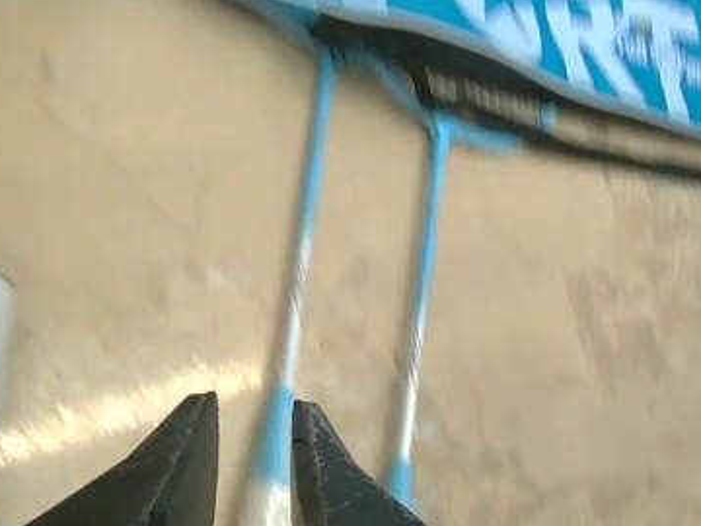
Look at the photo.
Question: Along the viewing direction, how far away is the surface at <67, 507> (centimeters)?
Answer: 8.7 centimeters

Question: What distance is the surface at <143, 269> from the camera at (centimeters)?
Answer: 35.1 centimeters

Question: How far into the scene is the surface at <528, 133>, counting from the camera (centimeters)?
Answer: 51.2 centimeters

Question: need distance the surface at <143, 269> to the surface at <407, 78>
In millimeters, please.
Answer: 203 millimeters

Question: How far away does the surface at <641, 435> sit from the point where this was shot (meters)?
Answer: 0.483 meters

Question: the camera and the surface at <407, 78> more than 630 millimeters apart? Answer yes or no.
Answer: no

